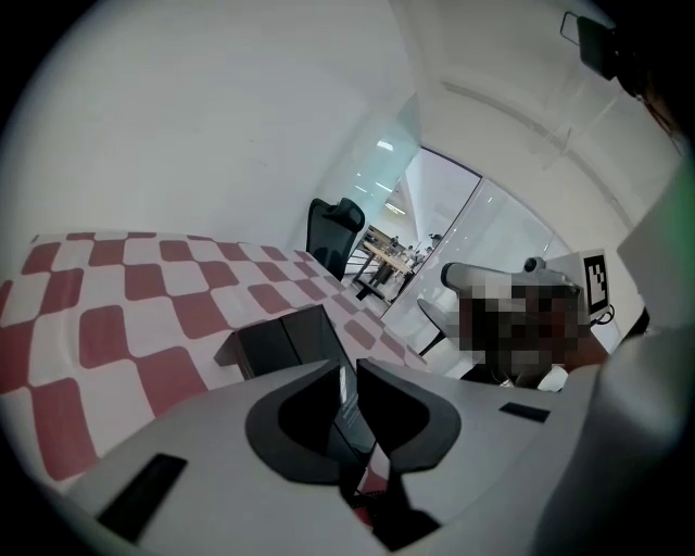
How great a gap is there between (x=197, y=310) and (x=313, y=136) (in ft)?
3.562

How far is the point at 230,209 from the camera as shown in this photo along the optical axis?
2.424 ft

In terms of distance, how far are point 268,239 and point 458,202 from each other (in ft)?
7.497

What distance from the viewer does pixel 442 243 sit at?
1.629 m

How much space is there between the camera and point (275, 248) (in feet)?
1.675

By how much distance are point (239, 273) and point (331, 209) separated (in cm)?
76.3

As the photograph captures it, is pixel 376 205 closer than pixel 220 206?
No

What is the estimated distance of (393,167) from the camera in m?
1.532

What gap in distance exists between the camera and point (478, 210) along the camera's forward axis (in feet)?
4.559

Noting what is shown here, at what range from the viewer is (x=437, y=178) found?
1.778m

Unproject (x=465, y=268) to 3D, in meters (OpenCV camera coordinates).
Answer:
(0.108, -0.013, 0.132)

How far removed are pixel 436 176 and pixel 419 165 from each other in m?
0.254

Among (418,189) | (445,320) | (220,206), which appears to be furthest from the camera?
(418,189)

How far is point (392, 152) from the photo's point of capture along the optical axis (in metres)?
1.348

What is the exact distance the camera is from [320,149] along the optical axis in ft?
2.873

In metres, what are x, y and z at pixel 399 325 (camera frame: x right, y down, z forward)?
(0.653, 0.542, 1.993)

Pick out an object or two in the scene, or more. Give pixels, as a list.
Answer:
- black box (285,342)
- checked cloth (140,315)

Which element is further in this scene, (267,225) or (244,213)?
(267,225)
